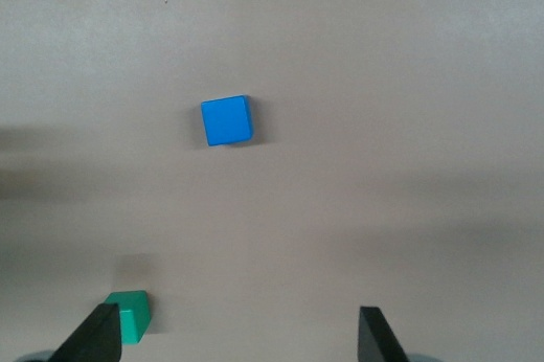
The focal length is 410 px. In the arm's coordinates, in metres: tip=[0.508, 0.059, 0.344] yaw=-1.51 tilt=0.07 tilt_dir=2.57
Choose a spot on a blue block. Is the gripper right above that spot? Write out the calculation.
Blue block: pixel (227, 115)
Spot straight below the gripper: (270, 168)
Offset right in the image: about -0.045 m
Offset up in the image: about 0.068 m
Image right, in the arm's axes = (cos(yaw), sin(yaw)) = (cos(-1.51), sin(-1.51)) = (0.061, -0.998)
Image up, in the arm's axes = (-sin(yaw), cos(yaw)) = (0.998, 0.061)
Move = offset right * image right + offset up * image up = -0.045 * (0.061, -0.998) + 0.068 * (0.998, 0.061) = (0.065, 0.049) m
Target = tip + move = (0.508, 0.059) + (0.065, 0.049) = (0.573, 0.108) m
Distance to move = sqrt(0.065^2 + 0.049^2) = 0.081 m
Lined up (within 0.02 m)? 0.081 >= 0.02, so no
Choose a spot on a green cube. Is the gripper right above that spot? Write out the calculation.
Green cube: pixel (134, 303)
Spot straight below the gripper: (270, 168)
Offset right in the image: about -0.178 m
Offset up in the image: about -0.173 m
Image right, in the arm's axes = (cos(yaw), sin(yaw)) = (cos(-1.51), sin(-1.51)) = (0.061, -0.998)
Image up, in the arm's axes = (-sin(yaw), cos(yaw)) = (0.998, 0.061)
Move = offset right * image right + offset up * image up = -0.178 * (0.061, -0.998) + (-0.173) * (0.998, 0.061) = (-0.184, 0.167) m
Target = tip + move = (0.508, 0.059) + (-0.184, 0.167) = (0.324, 0.226) m
Distance to move = sqrt((-0.184)^2 + 0.167^2) = 0.248 m
Lined up (within 0.02 m)? 0.248 >= 0.02, so no
